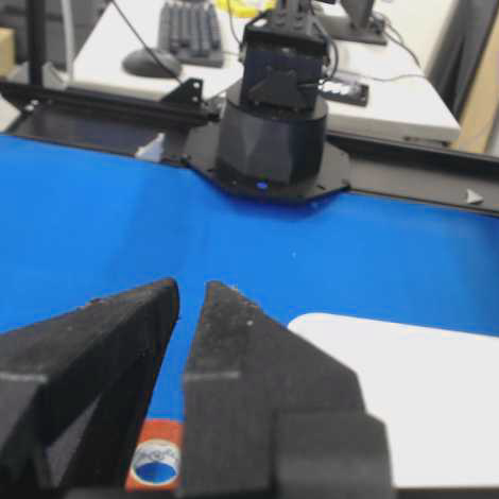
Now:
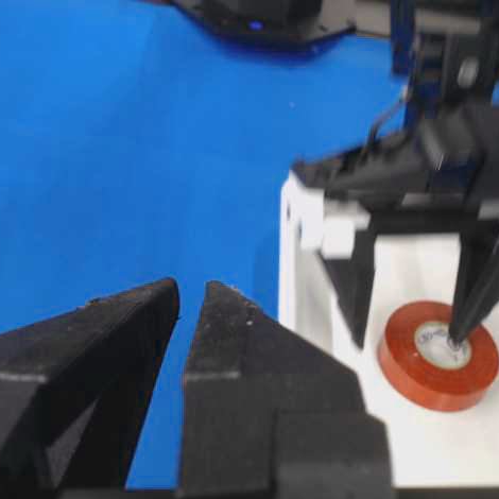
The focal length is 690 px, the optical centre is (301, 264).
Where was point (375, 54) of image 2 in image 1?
[368, 209]
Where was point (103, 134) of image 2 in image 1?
[126, 281]
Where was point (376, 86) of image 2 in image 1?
[369, 237]
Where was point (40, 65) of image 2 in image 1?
[72, 221]
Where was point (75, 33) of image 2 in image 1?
[103, 193]
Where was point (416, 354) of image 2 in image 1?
hidden
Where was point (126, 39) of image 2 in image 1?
[148, 198]
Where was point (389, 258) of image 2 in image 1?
[383, 393]
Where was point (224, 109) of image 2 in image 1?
[233, 259]
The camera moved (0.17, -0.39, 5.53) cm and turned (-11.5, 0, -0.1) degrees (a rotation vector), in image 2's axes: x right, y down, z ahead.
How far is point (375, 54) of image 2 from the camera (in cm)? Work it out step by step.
Same point in image 1: (368, 209)
Lens distortion: small
Without the rotation = (368, 209) rotated by (11.5, 0, 0.1) degrees = (371, 66)
Shift in y = 66 - 54 = 12 px
Pixels from centre = 66 - 264 = -198 px
Depth = (focal length * move down - pixels from centre * move ahead) / shift = (690 * (-0.39) - (-198) * 5.53) / 12 = (-269.1 - (-1094.94)) / 12 = 825.84 / 12 = 68.8 cm
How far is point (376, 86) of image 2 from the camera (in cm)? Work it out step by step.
Same point in image 1: (369, 237)
Lens distortion: small
Without the rotation = (369, 237) rotated by (11.5, 0, 0.1) degrees = (371, 95)
Shift in y = 95 - 86 = 9 px, too small to triangulate
Depth by eye: about 65.3 cm
